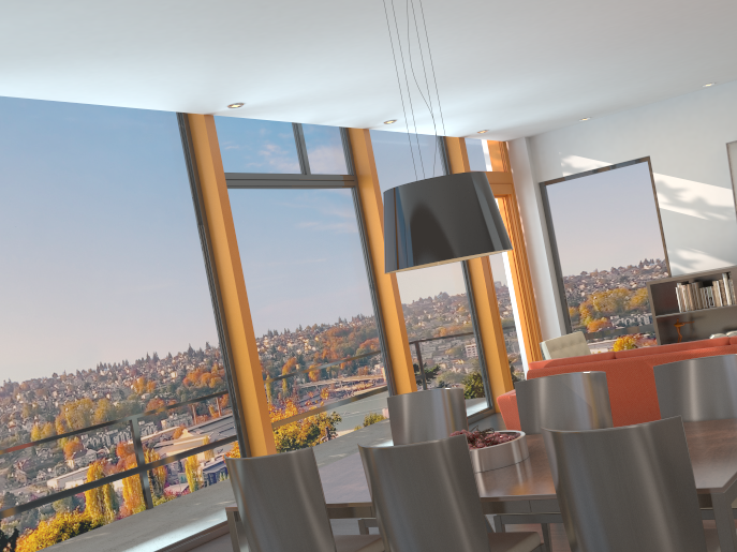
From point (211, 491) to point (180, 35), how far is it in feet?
11.0

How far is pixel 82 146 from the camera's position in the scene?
21.5 feet

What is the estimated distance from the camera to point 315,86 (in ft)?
23.4

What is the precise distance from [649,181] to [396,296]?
385cm

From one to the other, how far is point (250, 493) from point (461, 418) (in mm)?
1500

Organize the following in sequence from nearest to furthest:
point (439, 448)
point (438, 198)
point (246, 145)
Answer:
point (439, 448), point (438, 198), point (246, 145)

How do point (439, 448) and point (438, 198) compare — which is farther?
point (438, 198)

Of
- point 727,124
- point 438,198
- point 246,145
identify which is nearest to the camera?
point 438,198

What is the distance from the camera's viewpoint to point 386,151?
9.85m

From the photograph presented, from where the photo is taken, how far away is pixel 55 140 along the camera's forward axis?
6.36 meters

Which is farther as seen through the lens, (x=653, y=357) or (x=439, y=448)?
(x=653, y=357)

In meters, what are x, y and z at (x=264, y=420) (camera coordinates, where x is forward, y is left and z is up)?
(7.30, 0.80, -1.12)

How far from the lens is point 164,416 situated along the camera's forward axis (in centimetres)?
672

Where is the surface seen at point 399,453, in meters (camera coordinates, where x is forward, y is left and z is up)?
(3.38, -0.11, -0.64)

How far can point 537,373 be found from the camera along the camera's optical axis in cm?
680

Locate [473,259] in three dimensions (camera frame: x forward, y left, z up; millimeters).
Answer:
(10824, -1190, 179)

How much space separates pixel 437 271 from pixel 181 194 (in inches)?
149

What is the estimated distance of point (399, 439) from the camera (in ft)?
16.8

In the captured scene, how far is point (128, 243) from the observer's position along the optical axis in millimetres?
6725

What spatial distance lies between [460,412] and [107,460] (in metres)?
2.61

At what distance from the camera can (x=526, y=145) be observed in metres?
11.8

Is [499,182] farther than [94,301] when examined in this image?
Yes

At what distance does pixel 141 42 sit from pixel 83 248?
1671mm
